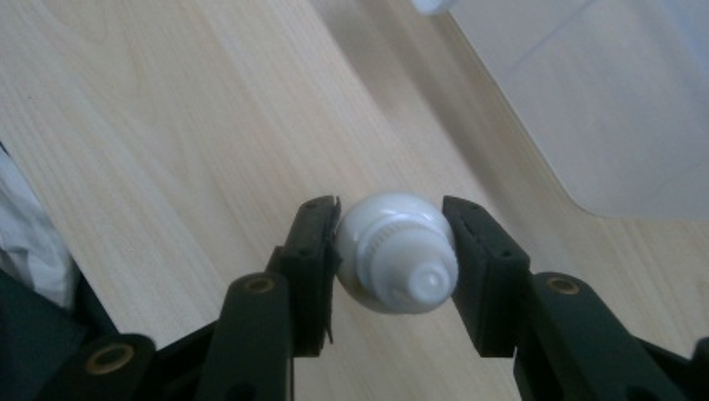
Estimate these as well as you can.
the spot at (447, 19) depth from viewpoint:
18 cm
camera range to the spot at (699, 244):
18 cm
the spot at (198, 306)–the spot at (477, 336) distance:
14 cm
